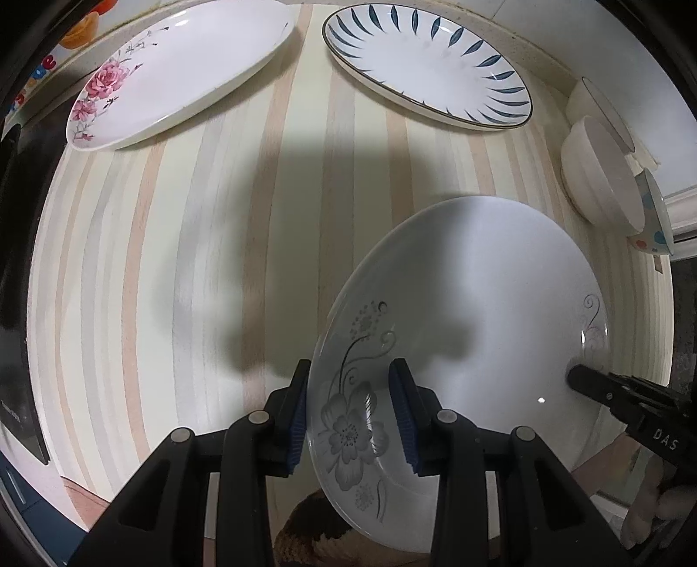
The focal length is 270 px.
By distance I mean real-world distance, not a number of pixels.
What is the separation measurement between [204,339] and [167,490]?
8.7 centimetres

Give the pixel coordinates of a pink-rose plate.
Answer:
[174,74]

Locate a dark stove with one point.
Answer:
(13, 218)

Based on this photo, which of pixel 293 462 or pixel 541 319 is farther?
pixel 541 319

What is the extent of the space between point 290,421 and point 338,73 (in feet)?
0.690

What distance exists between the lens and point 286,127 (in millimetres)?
135

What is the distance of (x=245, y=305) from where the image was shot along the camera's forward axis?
12.4cm

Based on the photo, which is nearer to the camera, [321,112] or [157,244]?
[157,244]

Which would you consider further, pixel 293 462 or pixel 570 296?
pixel 570 296

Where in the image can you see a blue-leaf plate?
(427, 66)

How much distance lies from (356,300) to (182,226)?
4.03 inches

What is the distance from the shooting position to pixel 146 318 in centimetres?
11.5

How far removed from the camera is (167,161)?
122 millimetres

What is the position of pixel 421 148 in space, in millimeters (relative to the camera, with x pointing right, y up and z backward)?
(45, 92, -147)

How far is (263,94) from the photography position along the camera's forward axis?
13.4 cm

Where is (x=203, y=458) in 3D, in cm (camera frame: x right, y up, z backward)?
(-4.4, -4.9, -6.0)

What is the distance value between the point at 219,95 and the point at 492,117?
0.198 m

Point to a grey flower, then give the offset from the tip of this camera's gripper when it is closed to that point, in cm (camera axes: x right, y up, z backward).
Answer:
(349, 438), offset (0.0, -2.8, 2.3)

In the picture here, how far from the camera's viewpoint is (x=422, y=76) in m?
0.155

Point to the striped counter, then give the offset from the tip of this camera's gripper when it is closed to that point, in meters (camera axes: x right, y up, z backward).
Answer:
[174, 262], offset (-0.093, 0.052, 0.011)

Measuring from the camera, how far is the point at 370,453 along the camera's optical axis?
0.112m

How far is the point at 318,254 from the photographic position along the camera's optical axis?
13.2 centimetres
